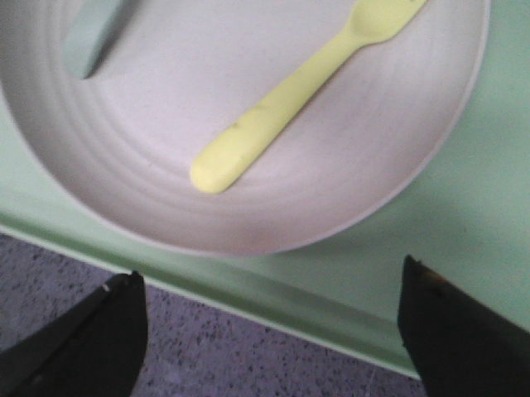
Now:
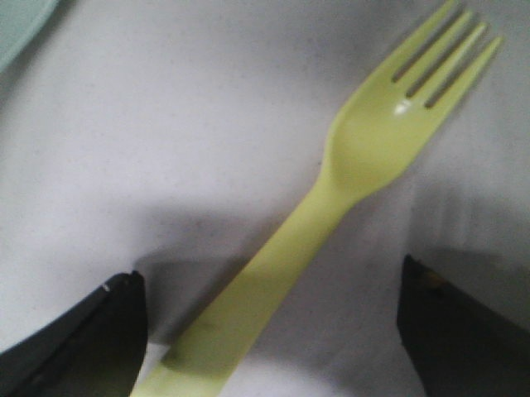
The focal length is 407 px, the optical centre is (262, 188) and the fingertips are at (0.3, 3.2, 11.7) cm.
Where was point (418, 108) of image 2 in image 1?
[406, 1]
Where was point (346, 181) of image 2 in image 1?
[360, 29]
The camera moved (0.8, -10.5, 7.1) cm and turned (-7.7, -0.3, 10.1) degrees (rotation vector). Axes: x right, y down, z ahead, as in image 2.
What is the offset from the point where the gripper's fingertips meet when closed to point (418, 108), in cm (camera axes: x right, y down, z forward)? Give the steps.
In image 1: (406, 1)
Lens distortion: small
Without the rotation = (406, 1) rotated by (7.7, 0.3, -10.1) degrees = (377, -96)
Disparity in y = -96 − 108 = -204 px
Pixels from centre = -96 − 188 = -284 px
Depth = (focal length × move down − pixels from centre × move ahead) ÷ disparity = (407 × (-10.5) − (-284) × 7.1) ÷ (-204) = (-4273.5 − (-2016.4)) ÷ (-204) = -2257.1 ÷ (-204) = 11.1 cm
Right of the camera = (x − centre x) × depth ÷ focal length = (418 − 262) × 11.1 ÷ 407 = 4.3 cm
Down from the camera = (y − centre y) × depth ÷ focal length = (108 − 188) × 11.1 ÷ 407 = -2.2 cm
Offset = (right, down, depth) − fingertips = (4.3, -2.2, 11.1) − (0.3, 3.2, 11.7) = (4.0, -5.4, -0.6) cm
Between the fingers? no
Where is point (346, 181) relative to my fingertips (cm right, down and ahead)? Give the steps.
In image 1: (360, 29)
Lens distortion: small
Without the rotation = (360, 29) rotated by (7.7, 0.3, -10.1) degrees = (333, -54)
Disparity in y = -54 − 181 = -235 px
Pixels from centre = -54 − 188 = -242 px
Depth = (focal length × move down − pixels from centre × move ahead) ÷ disparity = (407 × (-10.5) − (-242) × 7.1) ÷ (-235) = (-4273.5 − (-1718.2)) ÷ (-235) = -2555.3 ÷ (-235) = 10.9 cm
Right of the camera = (x − centre x) × depth ÷ focal length = (346 − 262) × 10.9 ÷ 407 = 2.2 cm
Down from the camera = (y − centre y) × depth ÷ focal length = (181 − 188) × 10.9 ÷ 407 = -0.2 cm
Offset = (right, down, depth) − fingertips = (2.2, -0.2, 10.9) − (0.3, 3.2, 11.7) = (1.9, -3.4, -0.8) cm
Between the fingers? no
